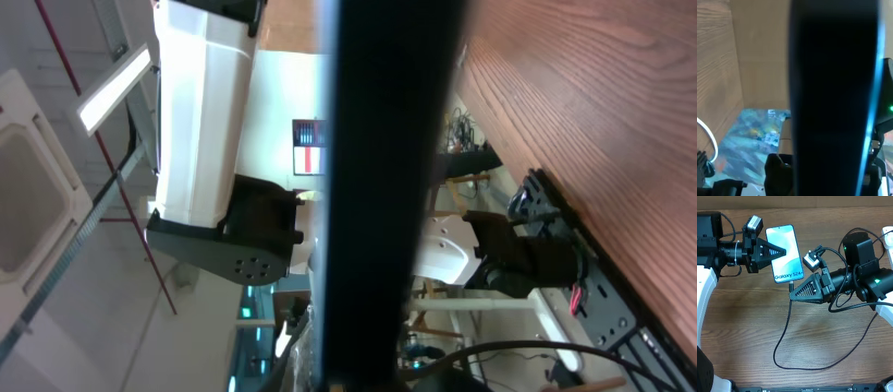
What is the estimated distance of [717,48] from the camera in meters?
0.787

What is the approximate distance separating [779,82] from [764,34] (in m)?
0.200

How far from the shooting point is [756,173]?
1.222 m

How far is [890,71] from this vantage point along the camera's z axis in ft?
0.734

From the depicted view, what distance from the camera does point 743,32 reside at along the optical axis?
934mm

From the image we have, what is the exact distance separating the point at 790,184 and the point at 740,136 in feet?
3.201

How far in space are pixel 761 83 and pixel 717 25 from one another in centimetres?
30.5

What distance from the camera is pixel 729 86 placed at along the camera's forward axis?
2.934ft

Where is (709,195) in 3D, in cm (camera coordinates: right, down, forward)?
(-18.4, 21.2, 51.5)

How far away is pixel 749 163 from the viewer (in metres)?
1.201

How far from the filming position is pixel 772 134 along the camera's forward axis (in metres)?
1.109

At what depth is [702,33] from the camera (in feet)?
2.268

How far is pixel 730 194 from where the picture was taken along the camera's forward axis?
0.492 m

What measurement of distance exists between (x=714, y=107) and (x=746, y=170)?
1.881 ft

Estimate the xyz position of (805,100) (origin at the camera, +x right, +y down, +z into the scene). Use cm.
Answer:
(0.2, 0.1, 4.4)

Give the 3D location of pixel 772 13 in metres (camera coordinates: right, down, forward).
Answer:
(-0.083, -0.313, 0.900)

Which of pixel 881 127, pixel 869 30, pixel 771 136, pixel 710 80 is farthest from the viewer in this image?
pixel 771 136

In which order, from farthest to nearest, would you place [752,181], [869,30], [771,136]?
1. [752,181]
2. [771,136]
3. [869,30]

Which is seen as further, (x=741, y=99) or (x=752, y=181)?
(x=752, y=181)

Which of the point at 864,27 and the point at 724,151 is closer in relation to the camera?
the point at 864,27

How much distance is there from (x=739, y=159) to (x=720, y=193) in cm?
71.4

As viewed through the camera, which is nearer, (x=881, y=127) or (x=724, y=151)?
(x=881, y=127)

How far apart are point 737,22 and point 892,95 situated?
32.07 inches
